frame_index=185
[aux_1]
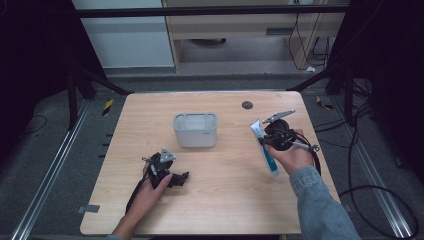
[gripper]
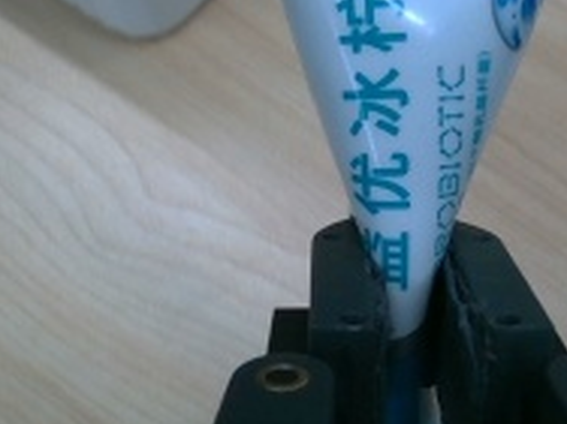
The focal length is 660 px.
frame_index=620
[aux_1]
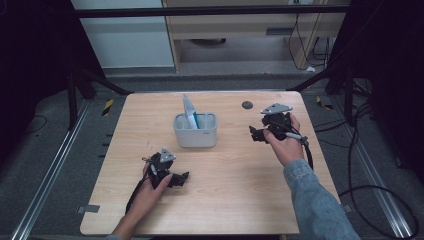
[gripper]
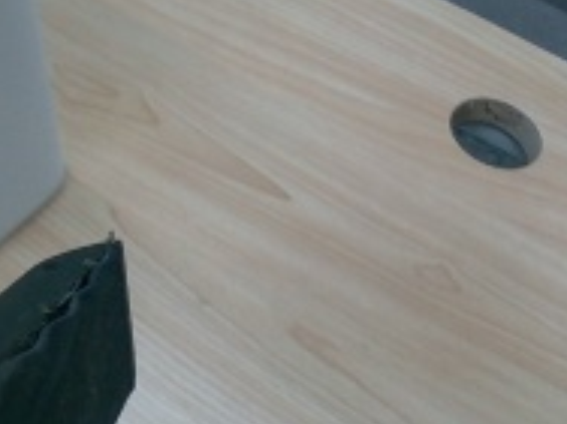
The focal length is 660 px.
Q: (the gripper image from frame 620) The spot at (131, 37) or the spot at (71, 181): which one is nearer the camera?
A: the spot at (71, 181)
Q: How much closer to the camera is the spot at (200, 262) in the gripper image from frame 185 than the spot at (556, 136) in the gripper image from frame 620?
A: 95 mm
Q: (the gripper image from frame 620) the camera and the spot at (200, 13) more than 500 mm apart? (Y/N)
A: N
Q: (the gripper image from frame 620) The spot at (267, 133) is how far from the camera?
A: about 315 mm
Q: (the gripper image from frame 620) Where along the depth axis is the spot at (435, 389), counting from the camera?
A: about 246 mm
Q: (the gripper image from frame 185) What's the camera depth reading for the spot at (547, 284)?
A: about 234 mm
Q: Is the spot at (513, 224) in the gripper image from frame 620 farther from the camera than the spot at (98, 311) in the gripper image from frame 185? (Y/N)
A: Y
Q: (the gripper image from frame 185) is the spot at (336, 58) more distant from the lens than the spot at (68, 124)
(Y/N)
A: N
